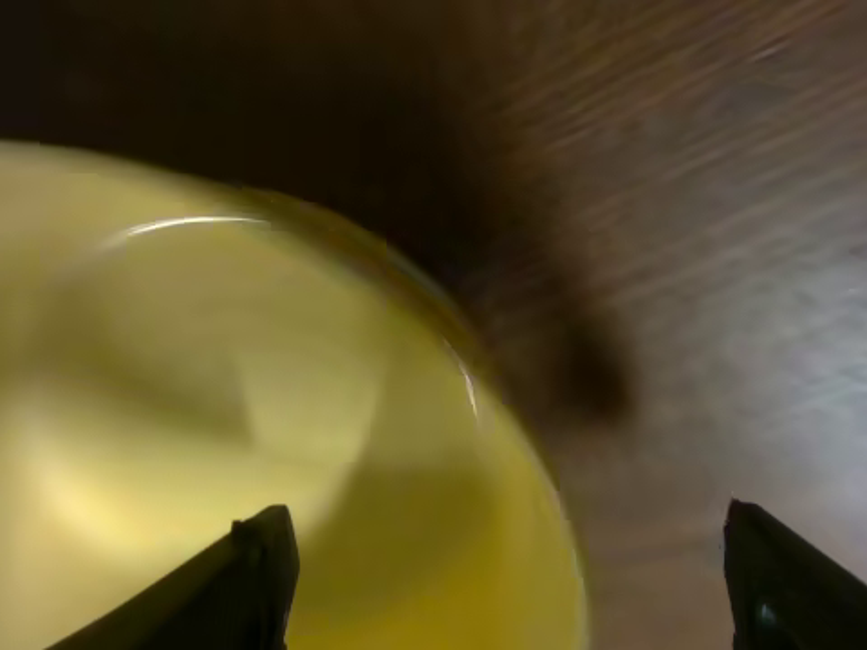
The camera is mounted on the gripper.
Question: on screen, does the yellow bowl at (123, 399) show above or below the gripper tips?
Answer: Above

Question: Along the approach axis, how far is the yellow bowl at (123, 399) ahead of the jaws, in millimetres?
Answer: 25 millimetres

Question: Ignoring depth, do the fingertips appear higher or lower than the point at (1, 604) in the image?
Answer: Higher

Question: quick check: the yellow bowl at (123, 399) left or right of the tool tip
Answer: Left

